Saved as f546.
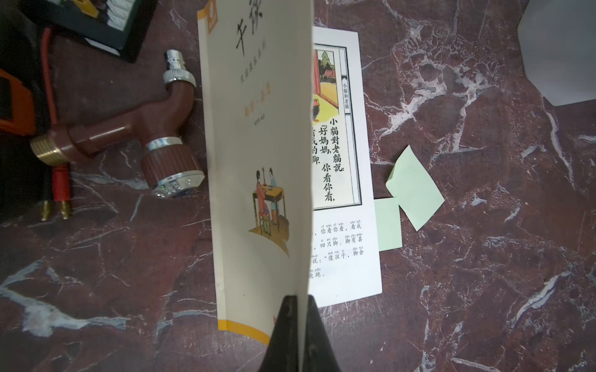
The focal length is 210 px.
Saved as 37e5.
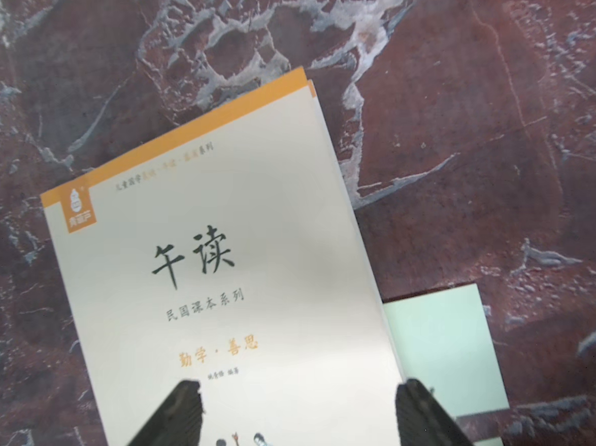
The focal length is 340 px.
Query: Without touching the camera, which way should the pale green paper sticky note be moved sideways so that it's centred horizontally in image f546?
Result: Left.
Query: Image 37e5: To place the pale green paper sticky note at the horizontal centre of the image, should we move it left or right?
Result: Left.
